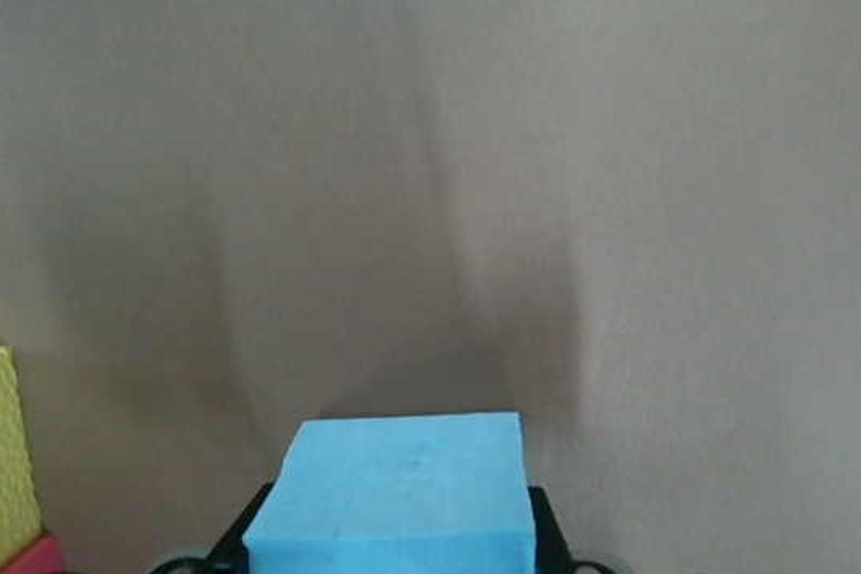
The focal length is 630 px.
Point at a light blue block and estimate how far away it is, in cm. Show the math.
Position in the image: (391, 540)
Opposite edges: (250, 558), (534, 545)
Apparent size = √((534 − 250)² + (558 − 545)²) = 284 px
Actual size ≈ 5.6 cm
Depth = focal length × actual size / apparent size = 630 × 5.6 / 284 = 12.4 cm
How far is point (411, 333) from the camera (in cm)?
17.3
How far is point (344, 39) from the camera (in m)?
0.159
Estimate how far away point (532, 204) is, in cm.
16.5
